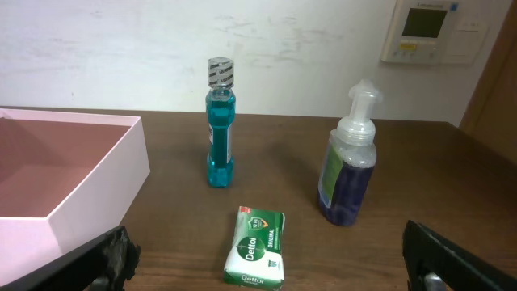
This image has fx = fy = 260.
1. In the wrist cam view, is the green soap pack at (254, 267) up or down from where the gripper points, and by how much (cm)? Reply in plain English.
You need 13.3 centimetres down.
2. Where is the bottle at (350, 157) left-right relative to the gripper fingers, and how far (cm)? Reply in plain English.
For the bottle at (350, 157): 10.6 centimetres right.
3. How far must I push the gripper forward so the fingertips line up with the bottle at (350, 157) (cm)? Reply in plain English.
Approximately 19.1 centimetres.
